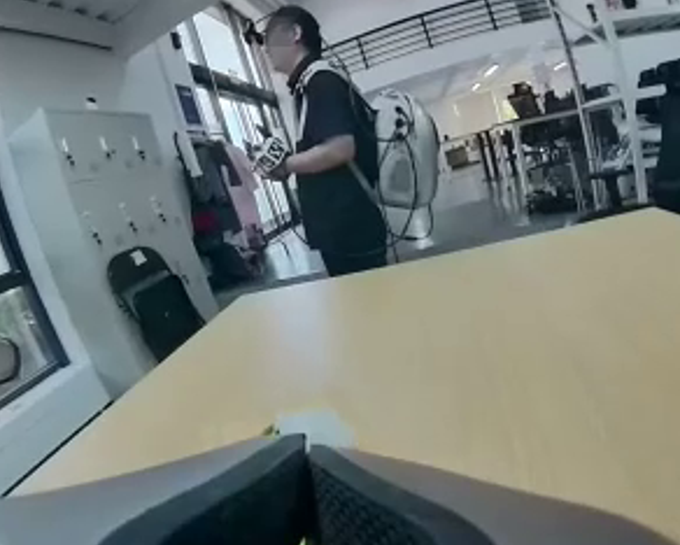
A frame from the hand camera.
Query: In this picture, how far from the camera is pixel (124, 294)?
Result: 1.67 meters
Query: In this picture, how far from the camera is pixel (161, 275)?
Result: 1.91 meters
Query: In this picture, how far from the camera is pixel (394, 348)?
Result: 0.46 meters
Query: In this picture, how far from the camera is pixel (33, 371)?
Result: 1.81 meters
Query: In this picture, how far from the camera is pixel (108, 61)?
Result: 2.29 meters
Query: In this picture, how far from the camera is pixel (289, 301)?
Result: 0.75 meters
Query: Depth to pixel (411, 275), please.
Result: 0.69 meters
